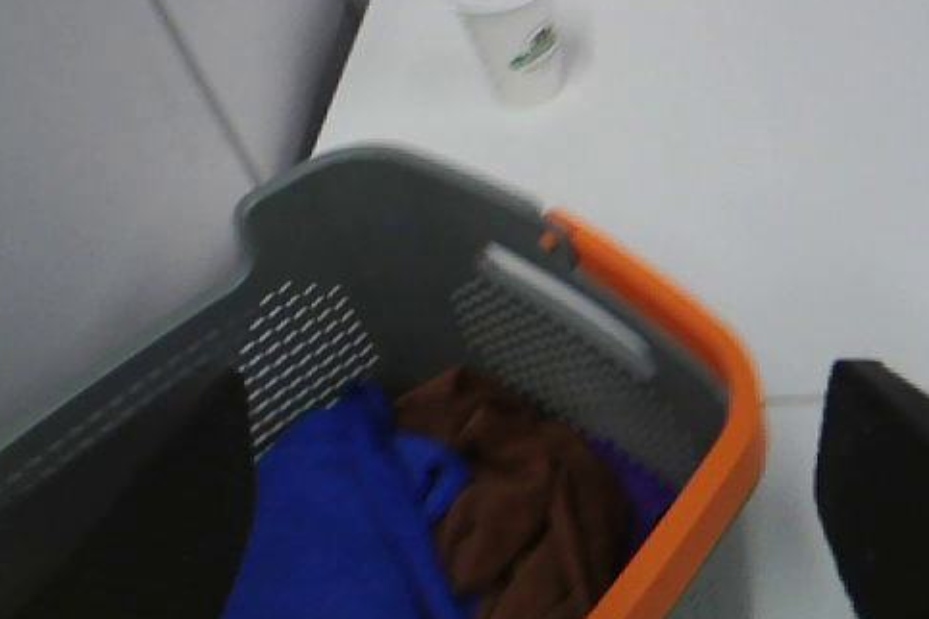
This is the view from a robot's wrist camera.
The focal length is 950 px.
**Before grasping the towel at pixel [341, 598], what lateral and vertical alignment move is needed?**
left by 8 centimeters / down by 24 centimeters

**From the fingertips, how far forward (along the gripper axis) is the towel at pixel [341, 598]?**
approximately 22 centimeters

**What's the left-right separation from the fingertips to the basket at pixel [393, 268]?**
left by 7 centimeters

